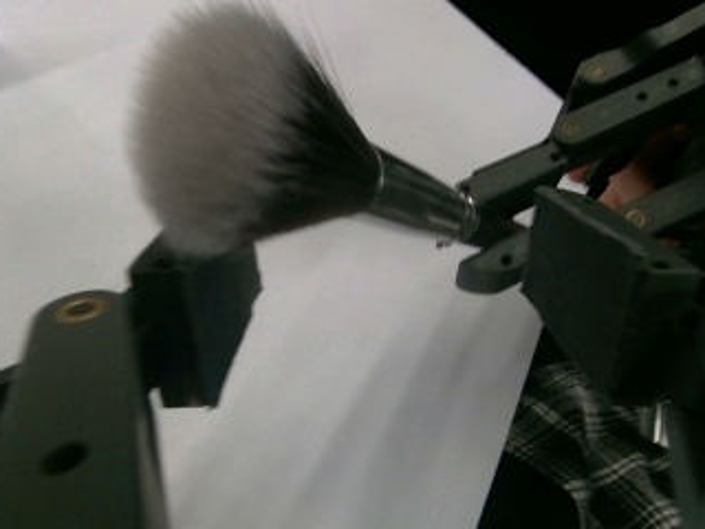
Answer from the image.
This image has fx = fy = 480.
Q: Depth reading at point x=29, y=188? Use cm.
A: 18.4 cm.
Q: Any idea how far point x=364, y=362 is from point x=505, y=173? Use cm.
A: 10.9 cm.
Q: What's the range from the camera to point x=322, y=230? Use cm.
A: 24.1 cm.
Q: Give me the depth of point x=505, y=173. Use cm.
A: 14.1 cm.
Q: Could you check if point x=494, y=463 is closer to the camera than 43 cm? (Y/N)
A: Y.
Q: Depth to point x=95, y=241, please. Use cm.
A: 18.5 cm.
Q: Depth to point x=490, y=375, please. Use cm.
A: 24.4 cm.
